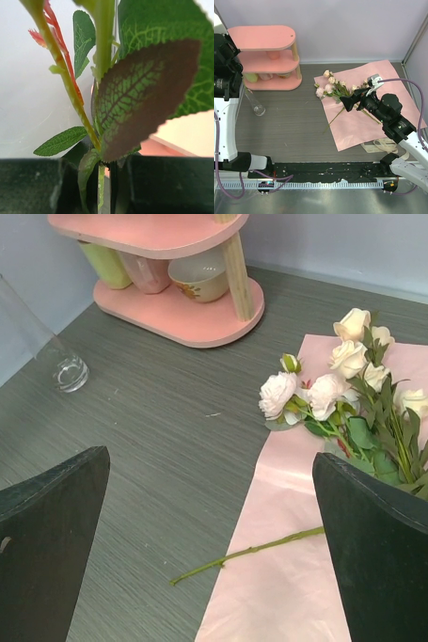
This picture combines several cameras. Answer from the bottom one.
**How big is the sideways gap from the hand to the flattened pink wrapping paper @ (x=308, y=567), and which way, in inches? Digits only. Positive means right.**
4.0

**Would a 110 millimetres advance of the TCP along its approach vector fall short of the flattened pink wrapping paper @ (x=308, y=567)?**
No

